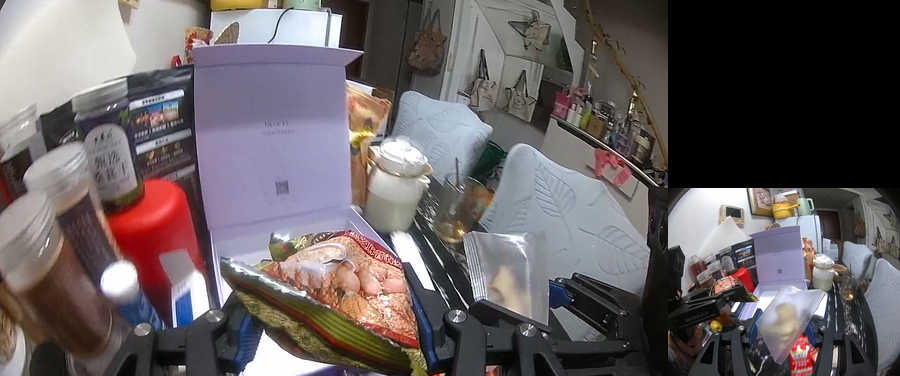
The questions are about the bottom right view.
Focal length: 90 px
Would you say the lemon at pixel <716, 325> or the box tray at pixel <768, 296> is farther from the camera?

box tray

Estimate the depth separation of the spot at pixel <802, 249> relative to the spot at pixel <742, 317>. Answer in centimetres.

9.7

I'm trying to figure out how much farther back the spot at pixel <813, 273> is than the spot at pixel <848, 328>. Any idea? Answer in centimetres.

15.4

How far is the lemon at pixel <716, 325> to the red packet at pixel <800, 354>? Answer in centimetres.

30.4

